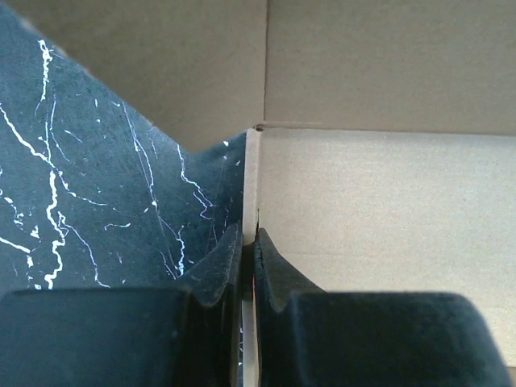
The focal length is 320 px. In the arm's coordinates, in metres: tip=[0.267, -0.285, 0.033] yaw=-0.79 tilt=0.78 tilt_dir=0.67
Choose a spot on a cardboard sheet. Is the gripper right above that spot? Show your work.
Cardboard sheet: at (368, 210)
Spot straight below the gripper: (245, 229)
Offset right in the image ≈ 0.064 m
Offset up in the image ≈ 0.009 m
Image right, in the arm's axes = (cos(yaw), sin(yaw)) = (cos(-0.79), sin(-0.79)) = (0.704, -0.710)
Image up, in the arm's axes = (-sin(yaw), cos(yaw)) = (0.710, 0.704)
Move = offset right * image right + offset up * image up = 0.064 * (0.704, -0.710) + 0.009 * (0.710, 0.704) = (0.051, -0.039) m
Goal = tip + move = (0.267, -0.285) + (0.051, -0.039) = (0.318, -0.324) m
Distance to move = sqrt(0.051^2 + (-0.039)^2) = 0.064 m
Lined up (within 0.02 m)? 0.064 >= 0.02, so no
